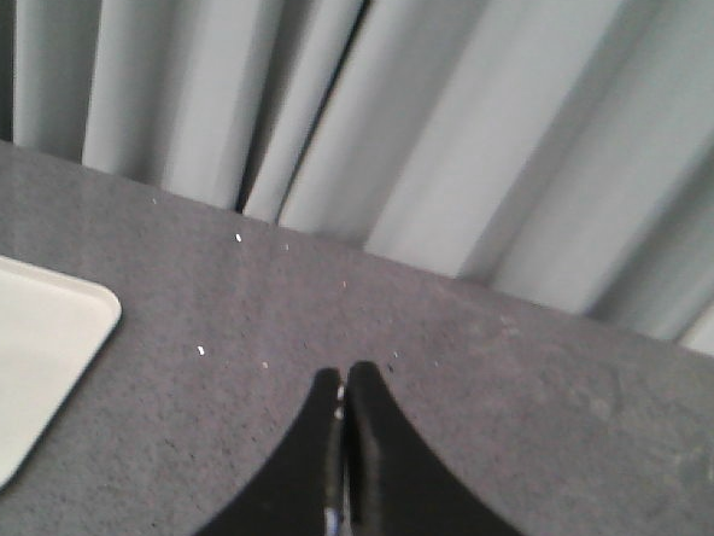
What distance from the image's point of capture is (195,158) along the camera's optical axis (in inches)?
26.73

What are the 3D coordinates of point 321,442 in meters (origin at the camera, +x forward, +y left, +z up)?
(0.085, 0.005, -0.024)

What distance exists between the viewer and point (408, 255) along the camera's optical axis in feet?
2.483

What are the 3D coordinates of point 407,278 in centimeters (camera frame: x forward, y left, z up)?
(70.9, -6.0, -1.2)

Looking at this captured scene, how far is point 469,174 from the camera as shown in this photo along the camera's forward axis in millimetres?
674

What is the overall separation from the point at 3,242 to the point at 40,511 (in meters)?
0.278

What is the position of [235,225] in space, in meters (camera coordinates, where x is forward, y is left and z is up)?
(0.687, 0.141, 0.050)

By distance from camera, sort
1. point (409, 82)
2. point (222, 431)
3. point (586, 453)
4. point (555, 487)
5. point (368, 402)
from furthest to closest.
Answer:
point (409, 82) → point (586, 453) → point (555, 487) → point (222, 431) → point (368, 402)

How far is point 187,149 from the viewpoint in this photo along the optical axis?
677 millimetres

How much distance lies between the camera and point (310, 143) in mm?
667

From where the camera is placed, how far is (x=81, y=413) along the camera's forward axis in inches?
17.48

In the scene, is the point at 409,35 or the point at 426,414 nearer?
the point at 426,414

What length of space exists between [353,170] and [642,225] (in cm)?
33.3

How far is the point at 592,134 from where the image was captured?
660mm

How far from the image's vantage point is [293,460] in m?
0.080

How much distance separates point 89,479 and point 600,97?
590mm

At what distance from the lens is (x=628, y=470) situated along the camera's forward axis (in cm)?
57.3

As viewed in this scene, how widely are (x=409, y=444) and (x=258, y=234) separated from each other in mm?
617

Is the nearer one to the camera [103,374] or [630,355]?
[103,374]

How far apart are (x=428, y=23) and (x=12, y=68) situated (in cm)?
47.4

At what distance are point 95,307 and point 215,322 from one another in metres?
0.104

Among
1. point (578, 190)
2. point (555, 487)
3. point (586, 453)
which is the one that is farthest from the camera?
point (578, 190)

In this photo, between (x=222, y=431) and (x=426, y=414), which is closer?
(x=222, y=431)
